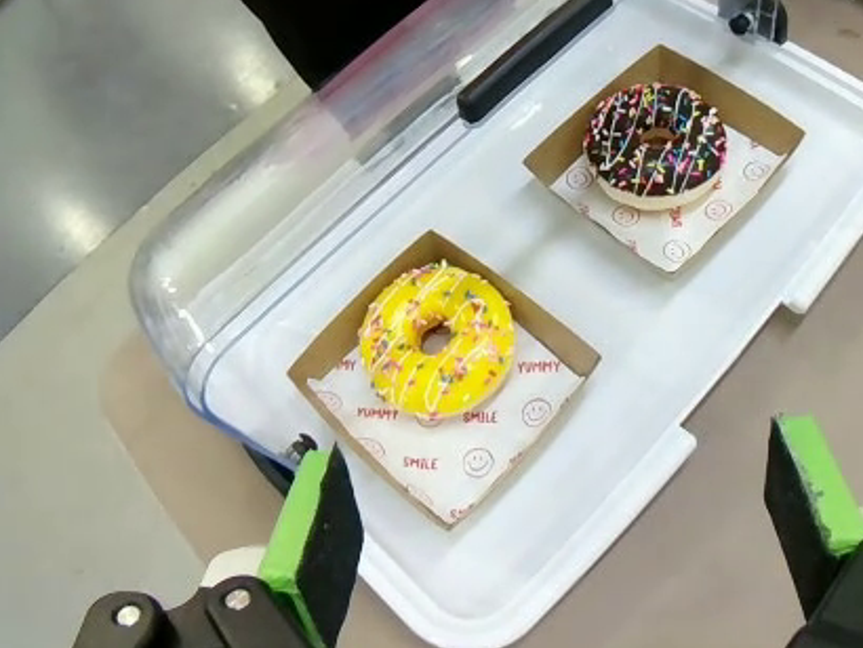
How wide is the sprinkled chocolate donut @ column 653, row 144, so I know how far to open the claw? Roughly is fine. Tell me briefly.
Maybe 9 cm.
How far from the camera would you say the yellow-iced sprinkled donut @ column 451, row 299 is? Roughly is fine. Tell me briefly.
Estimated at 45 cm.
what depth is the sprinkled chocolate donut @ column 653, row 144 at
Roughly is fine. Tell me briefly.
That's 48 cm.
